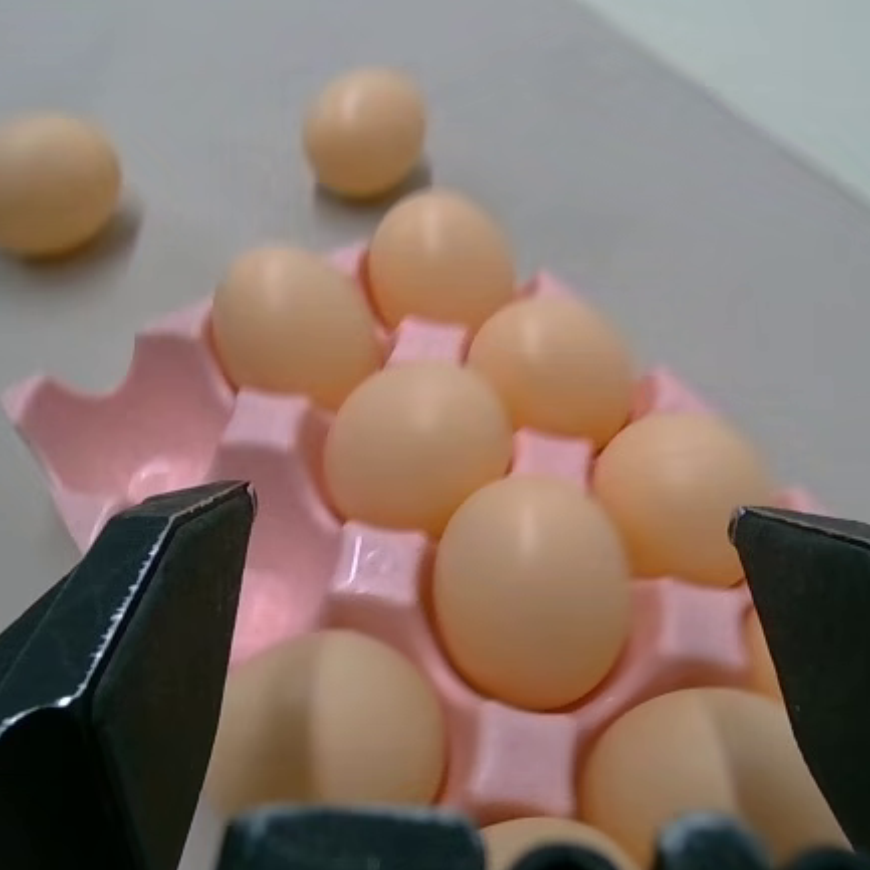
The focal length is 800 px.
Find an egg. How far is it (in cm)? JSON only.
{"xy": [39, 179], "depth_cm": 22.9}
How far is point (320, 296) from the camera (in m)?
0.19
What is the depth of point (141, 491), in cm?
18.8
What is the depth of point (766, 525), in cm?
9.6
